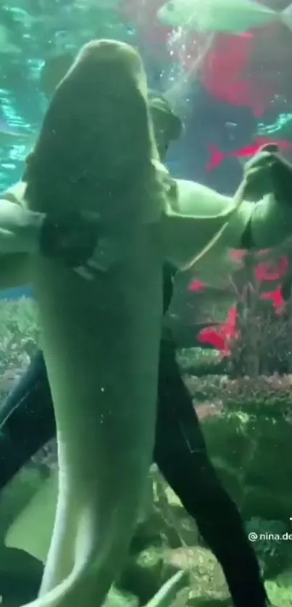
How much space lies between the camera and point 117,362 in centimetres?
113

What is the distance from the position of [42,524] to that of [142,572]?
23 cm

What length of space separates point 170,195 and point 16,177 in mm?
307

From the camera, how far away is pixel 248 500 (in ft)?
3.95

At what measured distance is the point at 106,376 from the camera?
1135 millimetres

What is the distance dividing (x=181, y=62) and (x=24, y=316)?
63 centimetres

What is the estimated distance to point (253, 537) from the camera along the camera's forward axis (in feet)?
3.94

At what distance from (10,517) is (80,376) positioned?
364 mm

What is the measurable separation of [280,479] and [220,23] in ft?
3.22

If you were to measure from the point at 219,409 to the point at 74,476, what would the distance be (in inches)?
13.1

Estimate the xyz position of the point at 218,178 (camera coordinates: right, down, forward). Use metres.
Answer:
(0.15, -0.26, 1.17)

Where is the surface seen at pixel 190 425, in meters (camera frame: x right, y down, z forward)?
(0.09, 0.26, 1.18)

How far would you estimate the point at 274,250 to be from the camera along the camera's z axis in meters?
1.17

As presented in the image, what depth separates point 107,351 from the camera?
1132mm

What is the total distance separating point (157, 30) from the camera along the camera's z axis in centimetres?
117

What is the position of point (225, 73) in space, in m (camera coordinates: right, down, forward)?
(0.17, -0.49, 1.21)

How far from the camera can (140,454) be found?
1160mm

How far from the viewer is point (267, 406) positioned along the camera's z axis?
125cm
